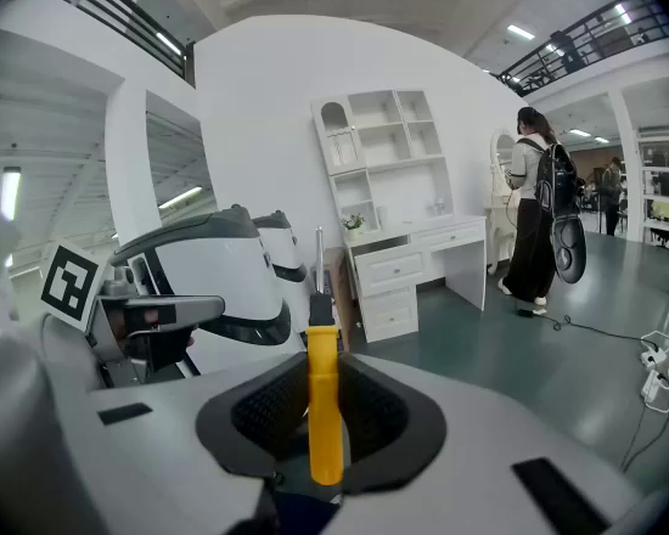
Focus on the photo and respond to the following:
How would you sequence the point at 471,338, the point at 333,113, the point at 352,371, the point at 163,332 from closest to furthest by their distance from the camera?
the point at 352,371
the point at 163,332
the point at 471,338
the point at 333,113

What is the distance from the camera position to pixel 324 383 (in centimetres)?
10.2

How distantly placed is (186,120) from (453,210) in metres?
2.764

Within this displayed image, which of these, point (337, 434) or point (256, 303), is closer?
point (337, 434)

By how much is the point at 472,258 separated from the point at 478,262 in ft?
0.247

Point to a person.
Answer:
[538,221]

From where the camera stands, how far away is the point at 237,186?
1570 mm

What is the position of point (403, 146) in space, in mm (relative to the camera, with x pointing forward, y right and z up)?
(1362, 594, 1029)

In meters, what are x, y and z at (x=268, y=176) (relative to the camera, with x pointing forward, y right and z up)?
(1.549, -0.610, 0.846)

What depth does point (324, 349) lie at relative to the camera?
106 millimetres

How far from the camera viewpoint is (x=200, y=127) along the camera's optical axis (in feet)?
4.868

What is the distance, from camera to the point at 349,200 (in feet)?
5.286

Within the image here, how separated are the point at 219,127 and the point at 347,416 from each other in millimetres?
2309

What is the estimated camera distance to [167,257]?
403 millimetres

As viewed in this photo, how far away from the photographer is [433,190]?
158.1 centimetres

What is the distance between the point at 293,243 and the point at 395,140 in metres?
1.305

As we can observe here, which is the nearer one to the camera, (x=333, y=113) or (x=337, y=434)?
(x=337, y=434)

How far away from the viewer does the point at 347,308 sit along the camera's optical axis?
1.404 m
